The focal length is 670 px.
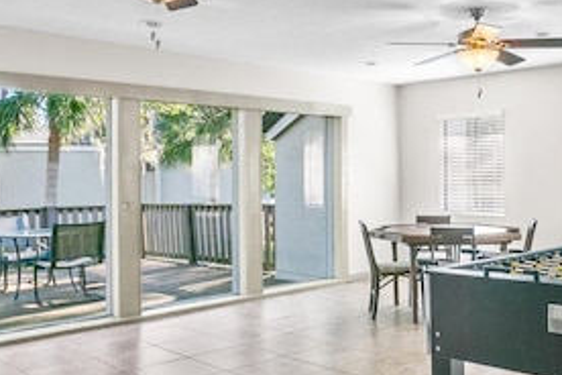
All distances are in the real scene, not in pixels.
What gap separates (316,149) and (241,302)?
7.40 ft

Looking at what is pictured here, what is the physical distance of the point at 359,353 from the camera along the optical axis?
4798mm

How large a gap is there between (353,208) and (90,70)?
11.6 ft

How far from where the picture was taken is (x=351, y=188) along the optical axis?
8225 mm

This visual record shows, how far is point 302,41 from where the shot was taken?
617 cm

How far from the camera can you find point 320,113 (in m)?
7.82

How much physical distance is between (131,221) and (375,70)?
322 cm

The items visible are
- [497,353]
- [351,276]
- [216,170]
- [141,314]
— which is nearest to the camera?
[497,353]

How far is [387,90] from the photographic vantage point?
8.71 meters

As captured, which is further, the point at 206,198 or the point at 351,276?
the point at 206,198

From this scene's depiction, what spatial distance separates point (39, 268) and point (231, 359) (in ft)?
10.6

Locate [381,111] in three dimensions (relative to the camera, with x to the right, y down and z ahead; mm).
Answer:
(1325, -977, 8629)

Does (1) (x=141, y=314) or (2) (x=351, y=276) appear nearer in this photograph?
(1) (x=141, y=314)

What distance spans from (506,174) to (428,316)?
5.12 m

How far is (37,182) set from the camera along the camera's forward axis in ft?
27.1

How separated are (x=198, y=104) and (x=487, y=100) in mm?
3387

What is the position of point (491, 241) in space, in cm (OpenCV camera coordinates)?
(180, 46, 552)

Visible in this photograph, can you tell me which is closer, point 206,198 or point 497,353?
point 497,353

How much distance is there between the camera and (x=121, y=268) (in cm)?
619

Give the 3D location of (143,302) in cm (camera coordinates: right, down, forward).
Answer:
(-140, 121, 715)

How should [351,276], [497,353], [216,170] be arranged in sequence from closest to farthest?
[497,353]
[351,276]
[216,170]

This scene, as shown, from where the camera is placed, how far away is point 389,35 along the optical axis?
5.84 metres

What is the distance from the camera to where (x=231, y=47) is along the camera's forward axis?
645 centimetres
